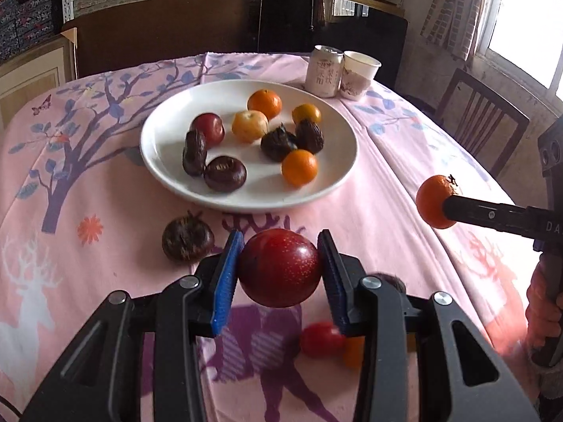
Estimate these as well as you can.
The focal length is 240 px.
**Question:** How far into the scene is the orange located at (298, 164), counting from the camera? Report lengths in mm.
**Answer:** Roughly 232 mm.

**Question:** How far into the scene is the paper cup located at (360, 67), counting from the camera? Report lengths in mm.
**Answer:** Roughly 387 mm.

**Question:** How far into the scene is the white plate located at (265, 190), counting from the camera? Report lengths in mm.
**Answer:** Roughly 240 mm.

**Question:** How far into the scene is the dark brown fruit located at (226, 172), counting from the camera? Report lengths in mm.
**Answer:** Roughly 222 mm.

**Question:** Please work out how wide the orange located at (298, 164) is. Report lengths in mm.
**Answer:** It measures about 36 mm.

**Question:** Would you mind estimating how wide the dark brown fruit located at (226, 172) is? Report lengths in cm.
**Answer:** That'd be about 3.9 cm.

